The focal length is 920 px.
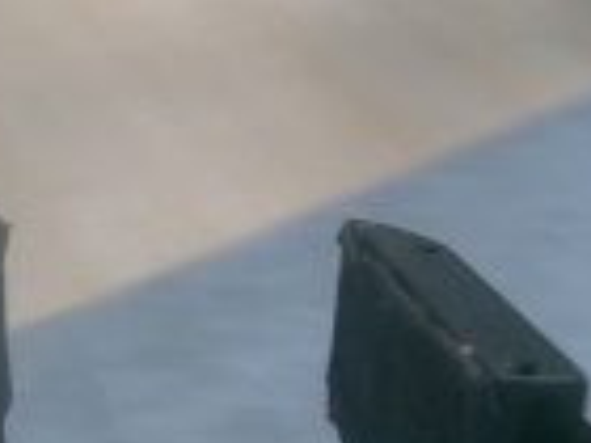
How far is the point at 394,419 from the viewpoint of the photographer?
0.295ft

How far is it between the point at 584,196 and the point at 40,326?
4.65 inches

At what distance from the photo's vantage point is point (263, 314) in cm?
18.8

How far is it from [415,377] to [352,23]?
174mm

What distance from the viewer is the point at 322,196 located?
210 millimetres

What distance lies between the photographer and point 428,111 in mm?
228

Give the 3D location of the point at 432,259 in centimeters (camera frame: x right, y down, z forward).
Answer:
(1.3, 0.4, 9.6)

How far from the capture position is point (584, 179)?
0.706 ft

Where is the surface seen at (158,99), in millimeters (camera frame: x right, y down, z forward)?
(-34, -30, 226)

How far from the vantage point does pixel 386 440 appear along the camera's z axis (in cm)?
9.1

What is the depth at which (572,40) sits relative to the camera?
0.25 meters

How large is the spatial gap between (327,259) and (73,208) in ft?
0.19

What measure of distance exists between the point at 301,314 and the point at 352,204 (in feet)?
0.10

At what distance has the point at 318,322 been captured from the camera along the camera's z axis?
0.620 ft

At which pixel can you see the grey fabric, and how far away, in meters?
[563,183], 0.214 meters
